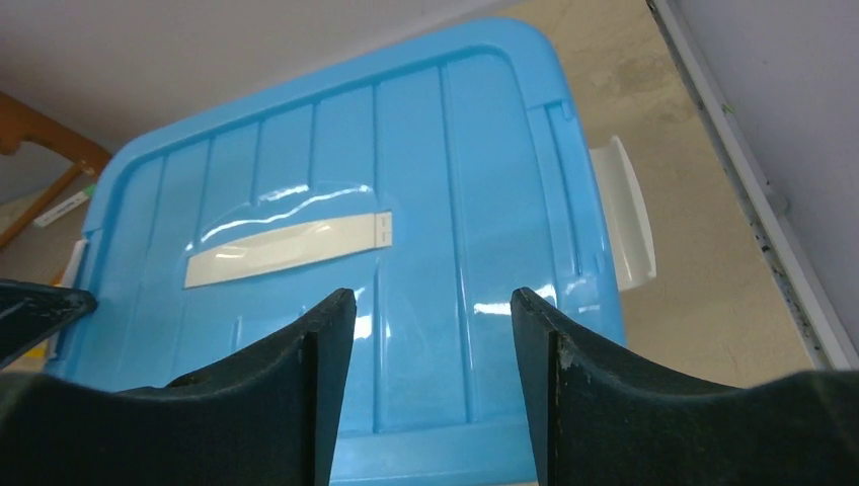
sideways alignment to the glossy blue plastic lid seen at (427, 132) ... 0.3 cm to the left
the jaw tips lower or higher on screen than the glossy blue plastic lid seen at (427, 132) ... lower
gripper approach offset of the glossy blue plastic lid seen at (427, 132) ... 11.2 cm
